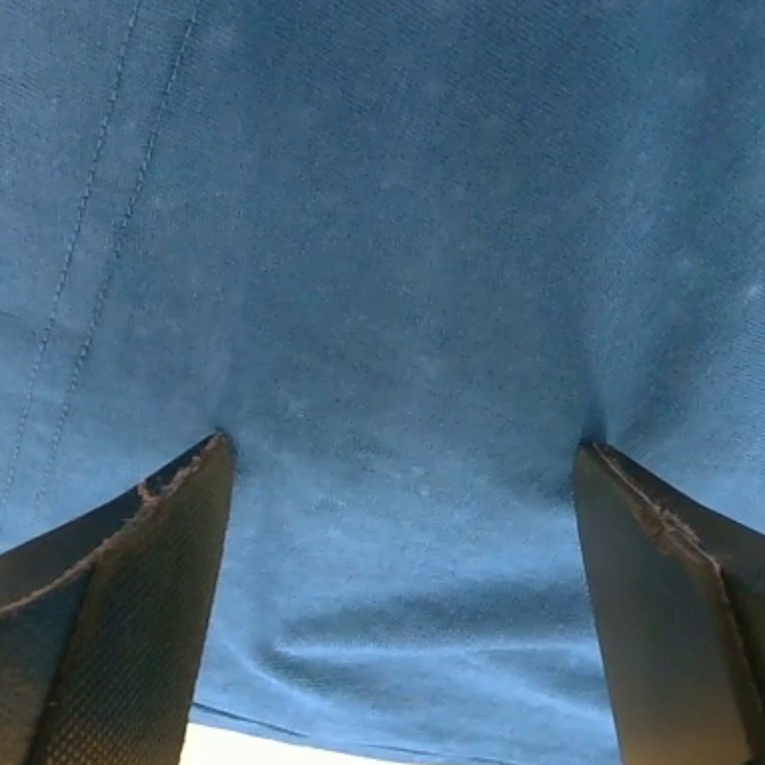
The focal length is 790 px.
my fingertips and the navy cloth @ (421, 183), less than 22 mm apart? Return a boolean.
Answer: False
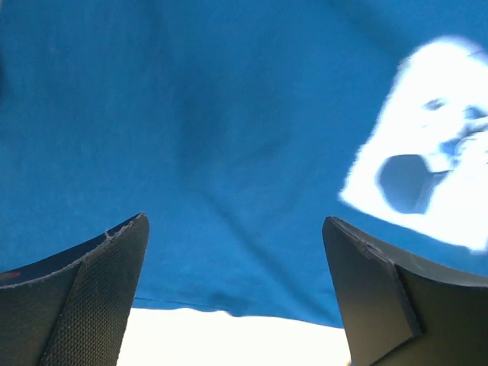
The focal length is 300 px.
my fingertips and the navy cloth @ (217, 117), less than 200 mm apart? Return a boolean.
Answer: True
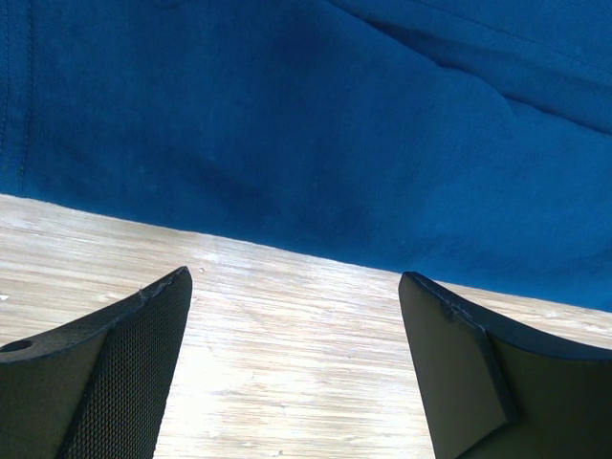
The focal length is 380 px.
my fingertips and the navy cloth @ (426, 136), less than 100 mm apart? Return a boolean.
Answer: True
